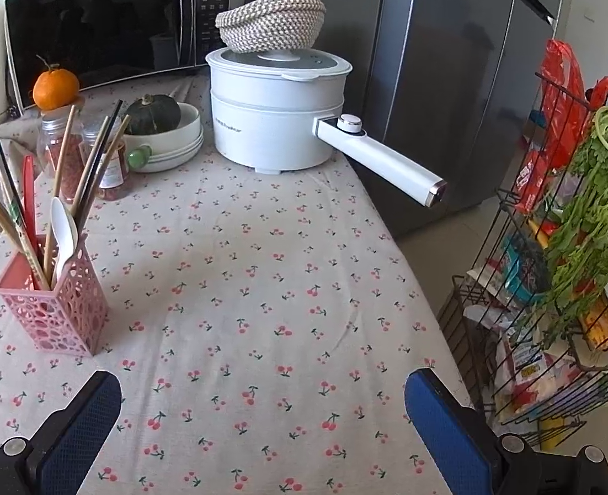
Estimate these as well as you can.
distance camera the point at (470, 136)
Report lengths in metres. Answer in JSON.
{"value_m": 0.812}
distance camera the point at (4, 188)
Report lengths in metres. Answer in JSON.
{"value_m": 0.220}
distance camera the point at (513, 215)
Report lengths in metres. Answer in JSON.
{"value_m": 0.396}
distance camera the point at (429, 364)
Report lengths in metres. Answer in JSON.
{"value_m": 0.316}
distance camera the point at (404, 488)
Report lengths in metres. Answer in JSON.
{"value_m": 0.218}
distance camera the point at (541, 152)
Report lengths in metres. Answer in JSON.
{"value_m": 0.352}
